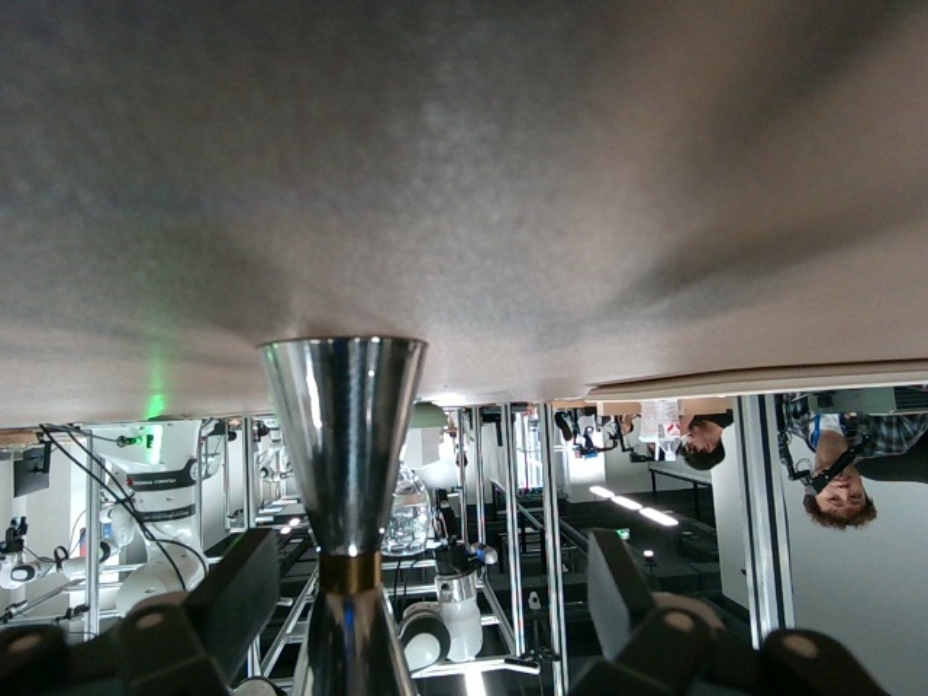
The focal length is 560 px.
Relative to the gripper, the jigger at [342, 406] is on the left.
